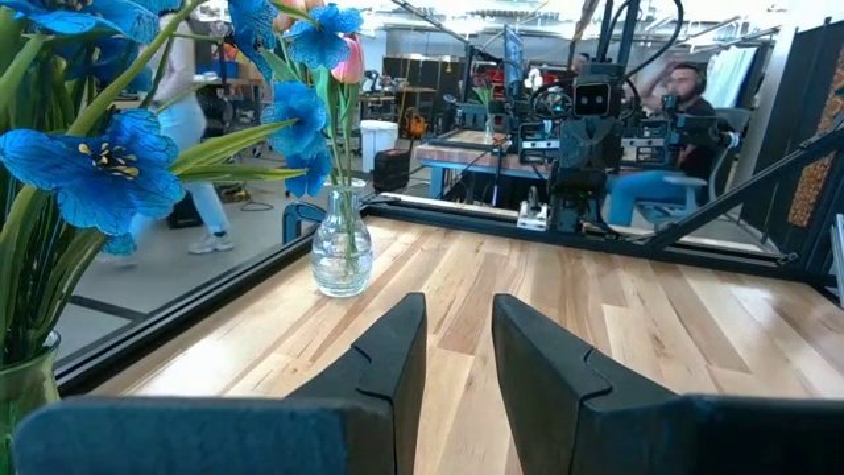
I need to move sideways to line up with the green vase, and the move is 7 in left.
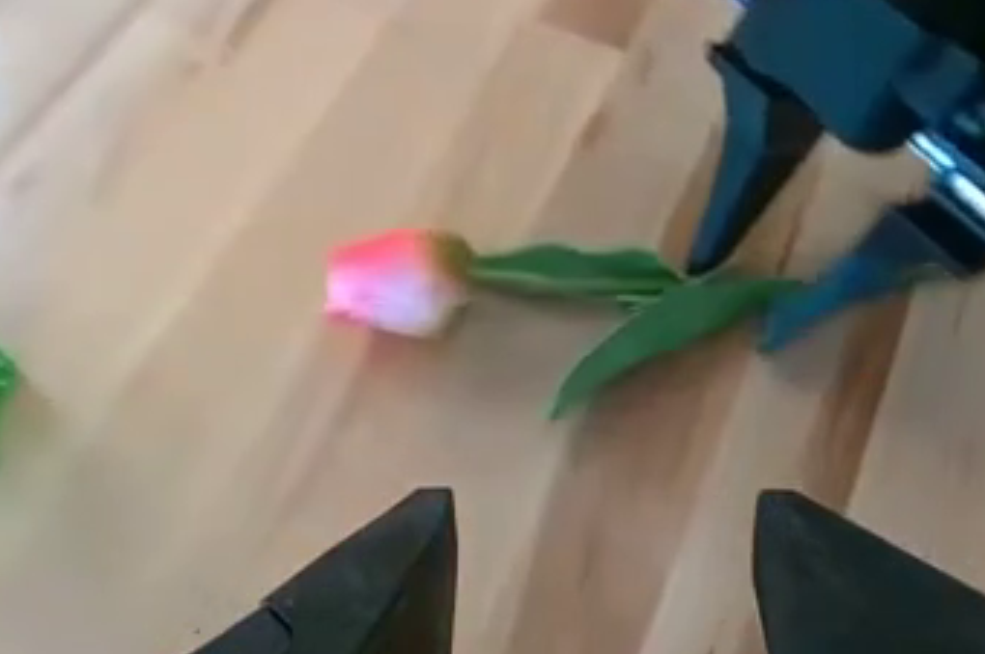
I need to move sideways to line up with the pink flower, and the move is 2 in left.
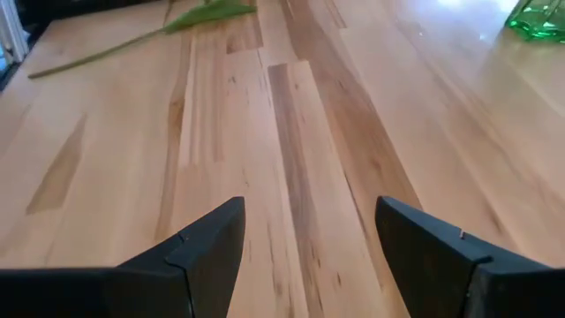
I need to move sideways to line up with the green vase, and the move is 9 in right.
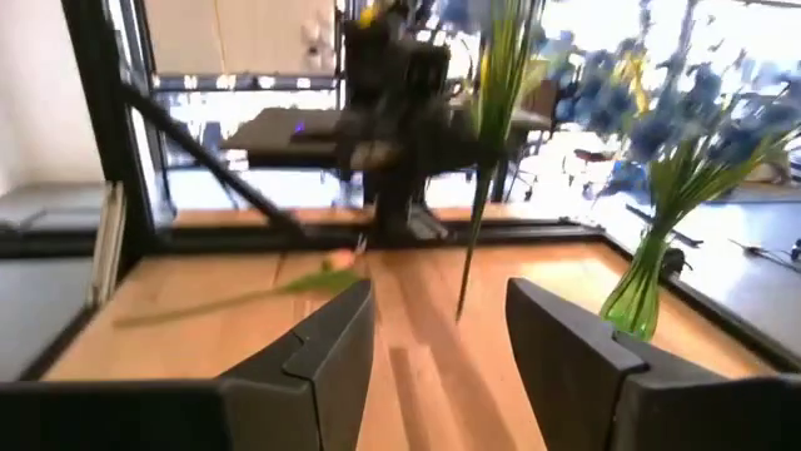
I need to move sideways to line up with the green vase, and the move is 9 in right.
